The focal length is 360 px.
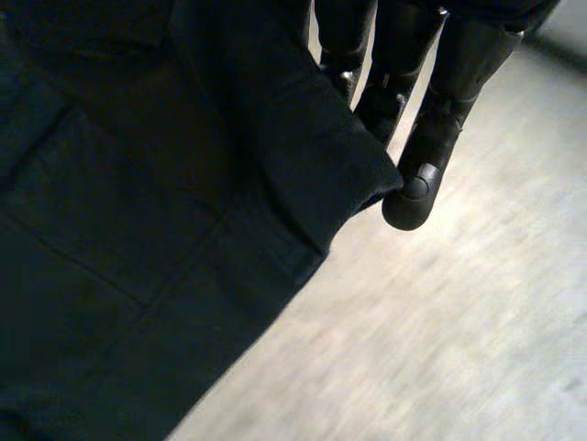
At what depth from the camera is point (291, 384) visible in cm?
50.3

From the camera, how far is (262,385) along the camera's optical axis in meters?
0.498

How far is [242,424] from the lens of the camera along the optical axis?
46.7cm

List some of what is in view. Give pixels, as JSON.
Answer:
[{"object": "shorts", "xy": [137, 231]}]

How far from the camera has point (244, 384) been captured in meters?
0.497

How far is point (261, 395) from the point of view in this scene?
491mm

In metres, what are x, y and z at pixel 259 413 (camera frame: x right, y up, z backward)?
(-0.041, -0.260, -0.477)

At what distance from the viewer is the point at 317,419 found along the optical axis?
19.01 inches

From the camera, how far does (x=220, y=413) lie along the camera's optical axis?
47.1 centimetres

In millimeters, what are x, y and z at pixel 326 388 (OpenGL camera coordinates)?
(50, -239, -505)

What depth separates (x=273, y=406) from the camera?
19.12 inches
